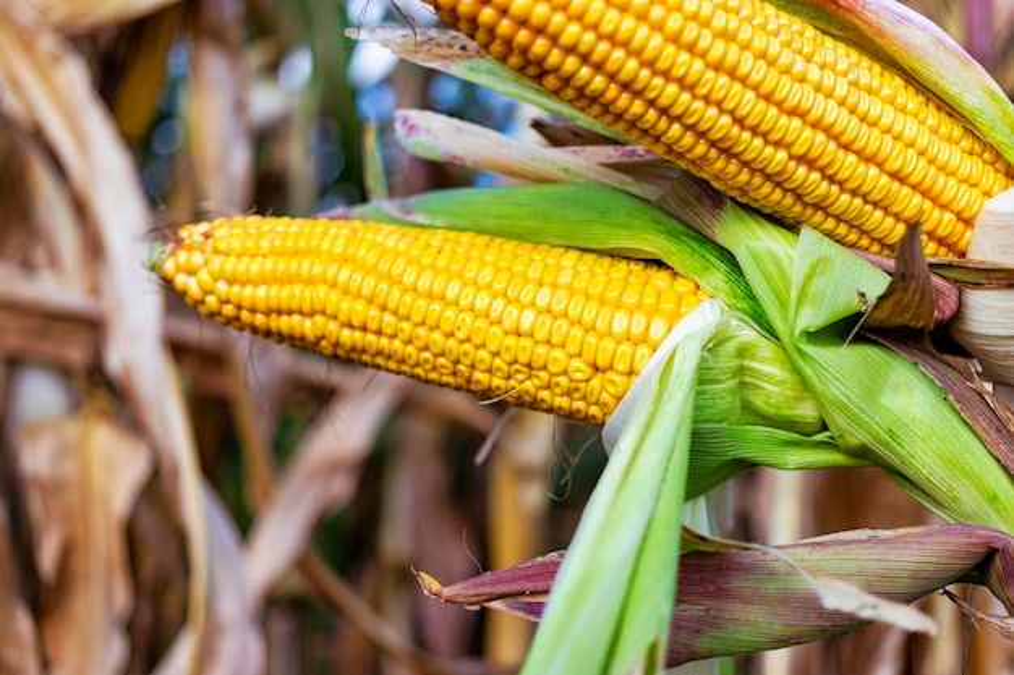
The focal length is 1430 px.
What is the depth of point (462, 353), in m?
0.424
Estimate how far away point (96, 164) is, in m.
0.694
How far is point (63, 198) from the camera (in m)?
0.737
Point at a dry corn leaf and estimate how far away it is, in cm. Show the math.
Location: (506, 152)
Endpoints: (396, 127), (658, 191)
Size in the image = √((658 - 396)² + (191 - 127)²) = 270 px
Actual size ≈ 9.0 cm
Depth = focal length · actual size / size in the image = 1430 · 9.0 / 270 = 47.7 cm
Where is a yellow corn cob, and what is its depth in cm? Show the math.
Location: (436, 303)
Endpoints: (159, 264), (664, 337)
Size in the image = √((664 - 159)² + (337 - 264)²) = 510 px
Actual size ≈ 15.3 cm
Depth = focal length · actual size / size in the image = 1430 · 15.3 / 510 = 42.9 cm
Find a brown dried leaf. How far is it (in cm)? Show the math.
Location: (318, 478)
Endpoints: (250, 580), (387, 376)
Size in the image = √((387 - 250)² + (580 - 376)²) = 246 px
Actual size ≈ 13.5 cm
Depth = focal length · actual size / size in the image = 1430 · 13.5 / 246 = 78.5 cm
